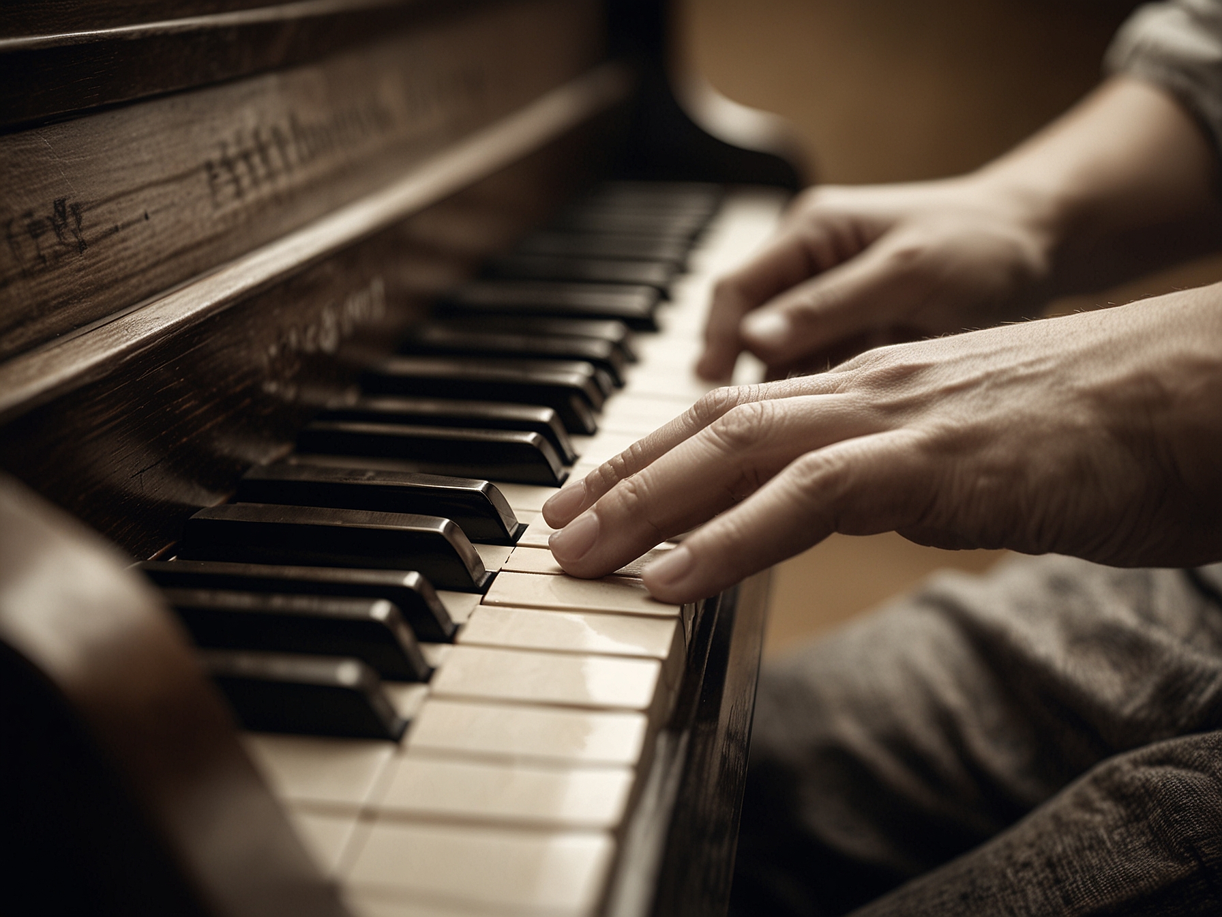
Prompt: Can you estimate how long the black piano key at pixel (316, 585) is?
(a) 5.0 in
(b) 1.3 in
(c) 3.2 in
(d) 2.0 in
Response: (c) 3.2 in

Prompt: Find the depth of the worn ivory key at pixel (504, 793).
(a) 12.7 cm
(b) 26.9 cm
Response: (b) 26.9 cm

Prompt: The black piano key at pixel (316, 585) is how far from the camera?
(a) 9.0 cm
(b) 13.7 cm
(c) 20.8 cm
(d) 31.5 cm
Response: (d) 31.5 cm

